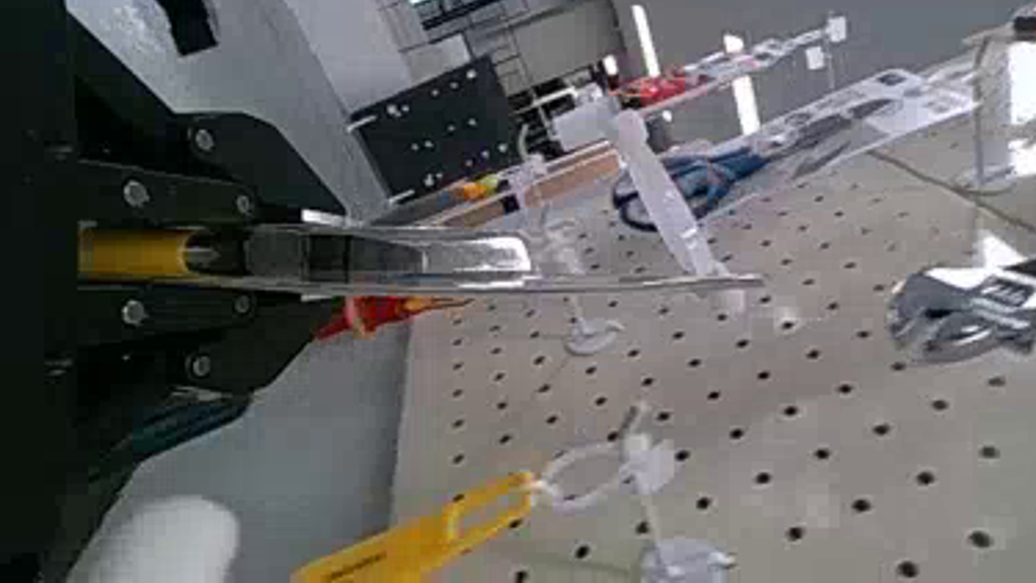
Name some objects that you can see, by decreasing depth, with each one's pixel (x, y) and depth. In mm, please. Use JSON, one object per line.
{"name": "black perforated panel", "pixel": [454, 125], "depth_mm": 4313}
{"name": "yellow plastic tool", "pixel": [471, 192], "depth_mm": 501}
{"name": "red-handled tool", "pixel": [645, 92], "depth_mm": 490}
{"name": "blue-handled scissors", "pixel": [819, 142], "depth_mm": 338}

